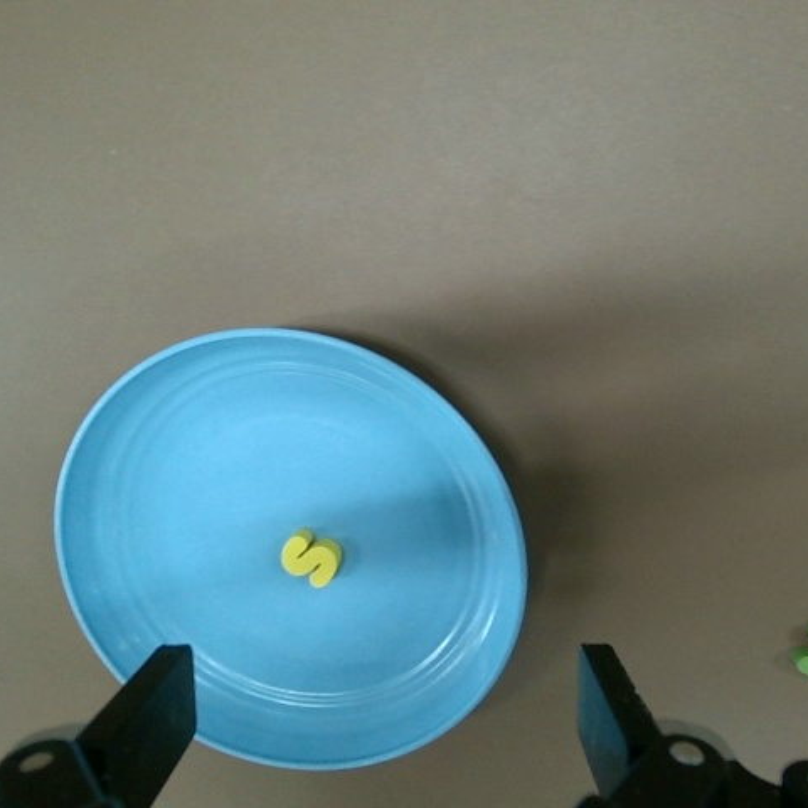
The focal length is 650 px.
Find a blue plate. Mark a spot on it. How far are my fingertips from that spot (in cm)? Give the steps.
Where the fingertips would meet: at (388, 657), depth ≈ 16.4 cm
Blue plate: at (174, 489), depth ≈ 28.4 cm
Forward = object depth - fingertip depth = 28.4 - 16.4 = 12.0 cm
Right of the fingertips ≈ -10.1 cm
Down from the fingertips ≈ -2.8 cm
Distance = √(forward² + right² + down²) = √(12.0² + (-10.1)² + (-2.8)²) = 15.9 cm
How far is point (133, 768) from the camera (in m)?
0.120
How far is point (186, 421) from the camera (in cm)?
27.4
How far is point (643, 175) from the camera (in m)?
0.237
